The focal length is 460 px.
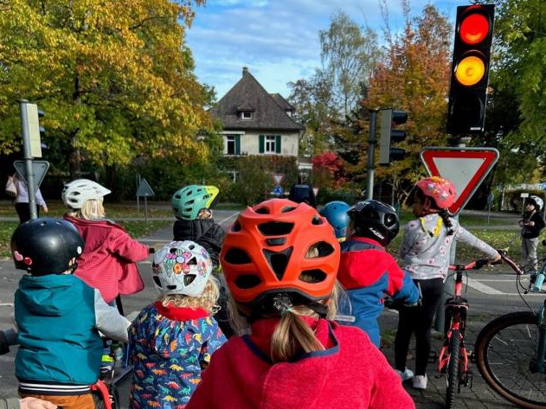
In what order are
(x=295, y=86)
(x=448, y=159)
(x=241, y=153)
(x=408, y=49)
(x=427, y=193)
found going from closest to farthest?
1. (x=427, y=193)
2. (x=448, y=159)
3. (x=408, y=49)
4. (x=241, y=153)
5. (x=295, y=86)

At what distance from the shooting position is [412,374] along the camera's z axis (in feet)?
14.1

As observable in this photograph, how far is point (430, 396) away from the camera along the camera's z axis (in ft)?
13.2

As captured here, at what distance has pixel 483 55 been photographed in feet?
15.9

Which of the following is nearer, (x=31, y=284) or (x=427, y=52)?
(x=31, y=284)

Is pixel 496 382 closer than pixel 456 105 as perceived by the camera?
Yes

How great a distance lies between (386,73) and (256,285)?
69.8ft

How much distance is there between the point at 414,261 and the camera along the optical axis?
4070 millimetres

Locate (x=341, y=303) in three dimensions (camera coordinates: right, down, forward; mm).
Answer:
(417, 607, 2779)

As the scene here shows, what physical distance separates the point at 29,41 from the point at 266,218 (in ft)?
55.7

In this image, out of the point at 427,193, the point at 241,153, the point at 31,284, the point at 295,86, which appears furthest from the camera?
the point at 295,86

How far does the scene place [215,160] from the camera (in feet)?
127

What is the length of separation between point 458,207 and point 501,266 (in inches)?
271

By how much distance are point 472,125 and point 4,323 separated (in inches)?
243

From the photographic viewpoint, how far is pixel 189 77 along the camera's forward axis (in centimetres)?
2639

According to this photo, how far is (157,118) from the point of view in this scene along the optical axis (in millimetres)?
17906

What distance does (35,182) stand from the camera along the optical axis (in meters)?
6.76

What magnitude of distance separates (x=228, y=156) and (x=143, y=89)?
2503cm

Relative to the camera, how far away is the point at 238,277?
150 centimetres

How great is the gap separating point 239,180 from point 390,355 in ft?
101

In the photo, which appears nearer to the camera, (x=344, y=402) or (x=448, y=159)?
(x=344, y=402)

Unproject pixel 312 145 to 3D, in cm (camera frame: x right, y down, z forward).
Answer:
(476, -704, 5447)

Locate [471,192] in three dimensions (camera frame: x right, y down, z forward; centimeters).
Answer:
(213, -13, 487)
